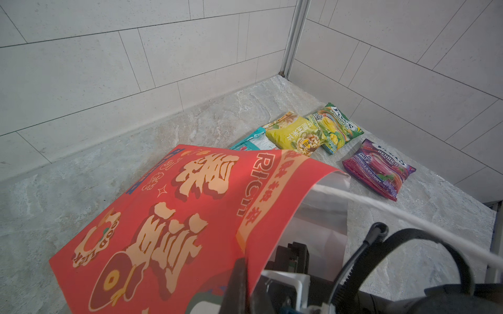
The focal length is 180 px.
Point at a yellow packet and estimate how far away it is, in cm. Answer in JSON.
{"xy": [292, 132], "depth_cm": 46.7}
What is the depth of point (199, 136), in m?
0.450
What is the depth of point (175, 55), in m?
0.437
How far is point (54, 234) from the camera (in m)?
0.291
